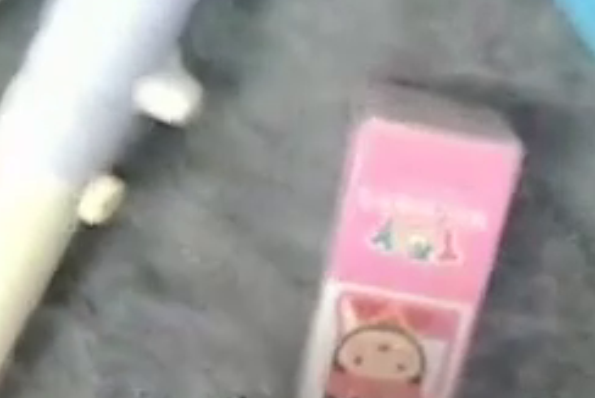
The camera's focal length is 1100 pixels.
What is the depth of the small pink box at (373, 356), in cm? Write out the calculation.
Physical span ~ 1.7 cm
Edge pixels: (307, 342), (462, 375)
Span in the image = sqrt((462 - 307)**2 + (375 - 342)**2) = 158 px
Distance from the camera = focal length * physical span / span in the image = 1100 * 1.7 / 158 = 11.8 cm
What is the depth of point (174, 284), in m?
0.128
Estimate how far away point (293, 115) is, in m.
0.121
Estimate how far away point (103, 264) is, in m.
0.127
